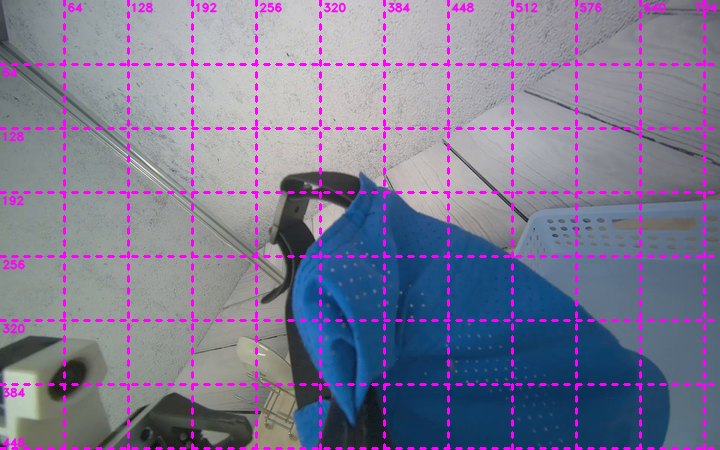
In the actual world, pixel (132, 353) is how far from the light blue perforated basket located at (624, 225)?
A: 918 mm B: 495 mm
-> A
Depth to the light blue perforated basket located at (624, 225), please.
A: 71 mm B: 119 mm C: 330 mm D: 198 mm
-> C
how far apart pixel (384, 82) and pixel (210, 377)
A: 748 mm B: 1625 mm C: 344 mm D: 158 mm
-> A
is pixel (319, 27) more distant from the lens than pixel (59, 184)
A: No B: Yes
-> A
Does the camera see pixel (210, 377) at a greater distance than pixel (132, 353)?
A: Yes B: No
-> A
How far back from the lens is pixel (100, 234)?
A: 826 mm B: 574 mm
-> B
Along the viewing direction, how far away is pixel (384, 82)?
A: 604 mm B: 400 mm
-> B
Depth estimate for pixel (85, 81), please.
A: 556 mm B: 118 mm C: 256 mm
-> A
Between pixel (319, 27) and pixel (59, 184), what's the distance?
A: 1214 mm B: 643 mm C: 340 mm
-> B
